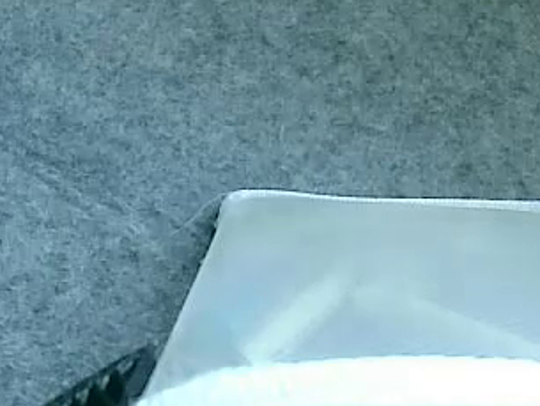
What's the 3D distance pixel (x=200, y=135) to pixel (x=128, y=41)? The distance is about 0.047 m.
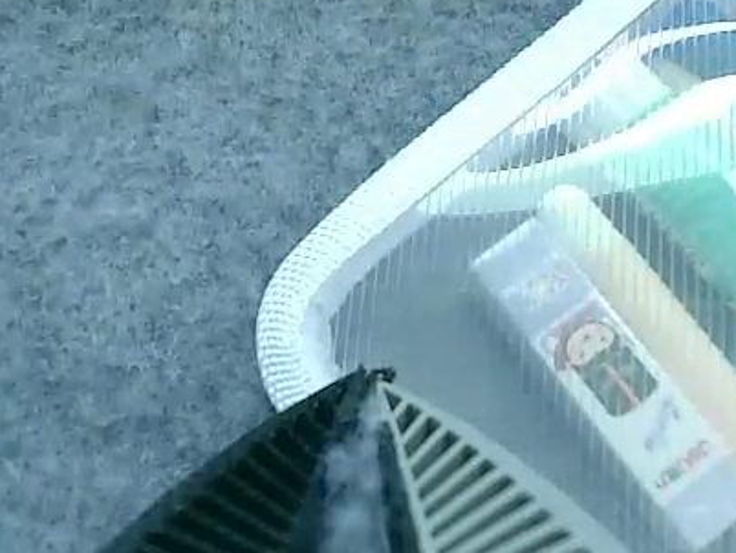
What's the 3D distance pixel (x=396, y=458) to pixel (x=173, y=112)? The distance is about 0.104 m.
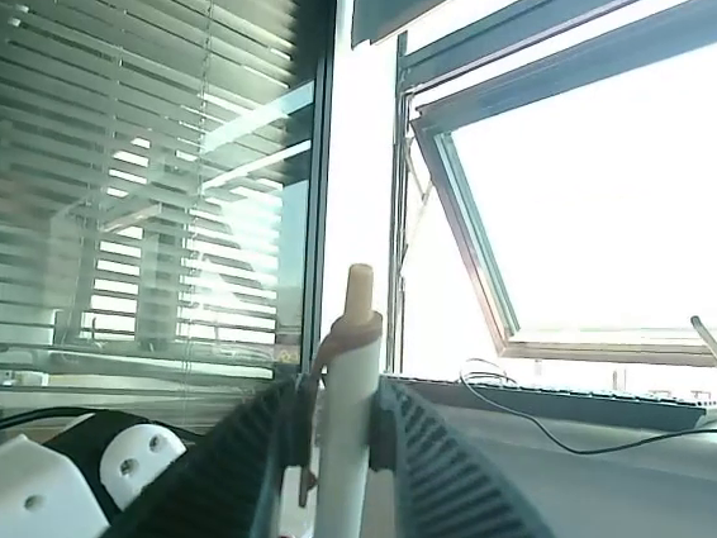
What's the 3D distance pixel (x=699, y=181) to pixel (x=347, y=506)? The distance is about 0.828 m.
